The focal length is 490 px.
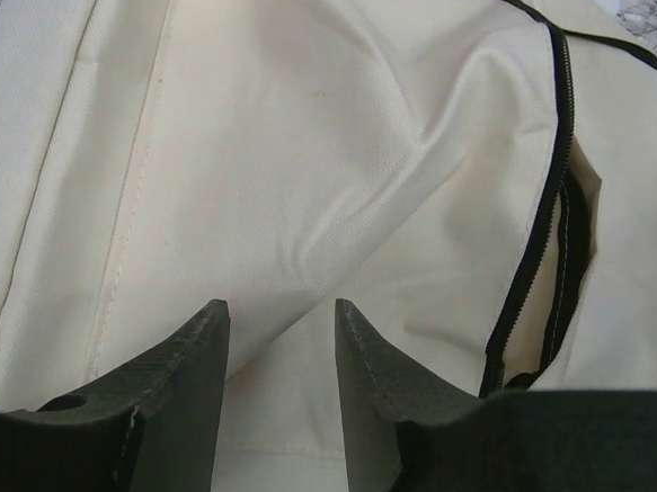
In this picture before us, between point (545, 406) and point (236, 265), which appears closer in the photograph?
point (545, 406)

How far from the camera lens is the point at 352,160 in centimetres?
16.2

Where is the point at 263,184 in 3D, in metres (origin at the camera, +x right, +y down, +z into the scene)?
(-0.023, -0.022, 0.172)

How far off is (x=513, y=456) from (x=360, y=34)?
161mm

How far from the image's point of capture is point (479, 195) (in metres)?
0.179

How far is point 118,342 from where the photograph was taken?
163 mm

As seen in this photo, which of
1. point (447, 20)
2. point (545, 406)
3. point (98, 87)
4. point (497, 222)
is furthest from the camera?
point (447, 20)

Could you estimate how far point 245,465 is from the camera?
0.594ft

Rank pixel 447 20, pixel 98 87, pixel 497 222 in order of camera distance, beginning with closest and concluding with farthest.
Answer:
pixel 98 87
pixel 497 222
pixel 447 20

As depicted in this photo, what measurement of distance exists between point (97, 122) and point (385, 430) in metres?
0.143

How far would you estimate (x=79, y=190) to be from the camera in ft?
0.506

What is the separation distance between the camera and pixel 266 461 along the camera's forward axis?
0.183 metres

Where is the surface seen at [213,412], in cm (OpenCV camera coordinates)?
(-2.8, 4.0, 11.5)

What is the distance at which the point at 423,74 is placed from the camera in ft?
0.585

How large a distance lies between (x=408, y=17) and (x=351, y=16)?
53mm

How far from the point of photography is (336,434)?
0.630 ft

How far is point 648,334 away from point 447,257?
7.50 inches

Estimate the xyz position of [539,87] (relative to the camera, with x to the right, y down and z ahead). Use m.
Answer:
(0.074, -0.056, 0.175)

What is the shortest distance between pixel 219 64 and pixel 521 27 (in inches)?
4.67

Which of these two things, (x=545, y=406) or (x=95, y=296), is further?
(x=95, y=296)

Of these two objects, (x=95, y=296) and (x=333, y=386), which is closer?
(x=95, y=296)

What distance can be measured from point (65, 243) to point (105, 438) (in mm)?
118

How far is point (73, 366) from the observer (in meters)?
0.158
